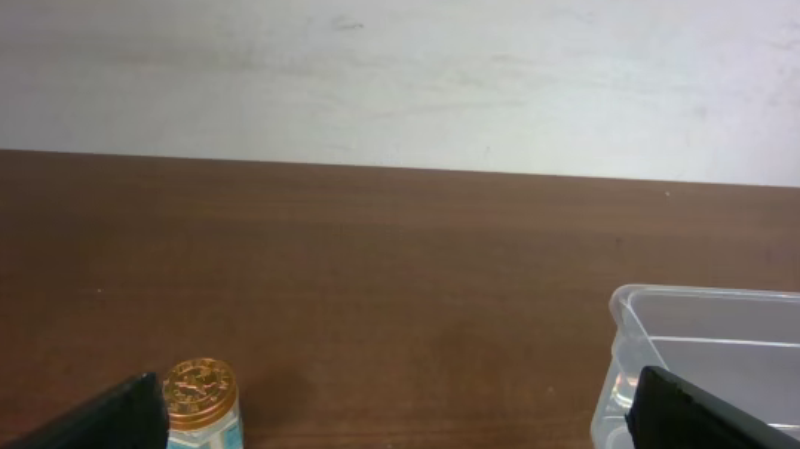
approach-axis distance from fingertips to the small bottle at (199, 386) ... 11 centimeters
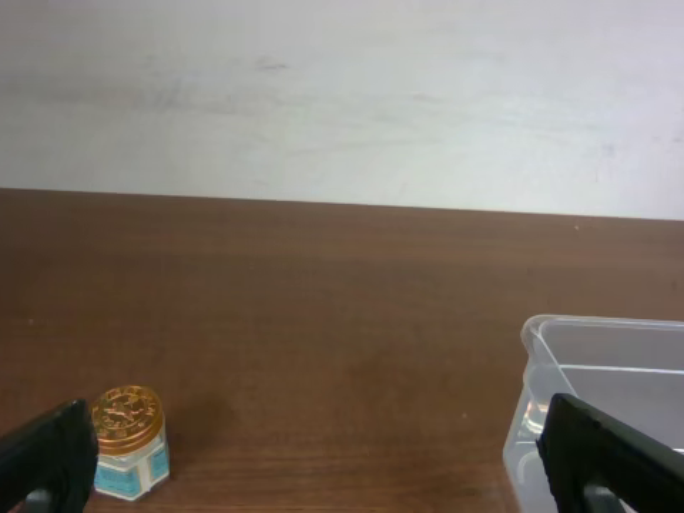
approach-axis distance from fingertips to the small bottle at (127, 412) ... 11 centimeters
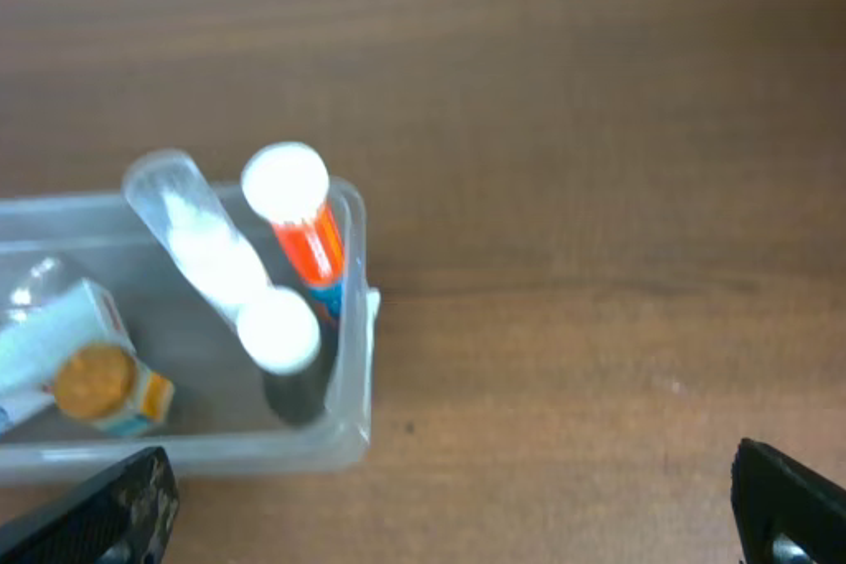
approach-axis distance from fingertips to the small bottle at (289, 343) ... 11 centimeters
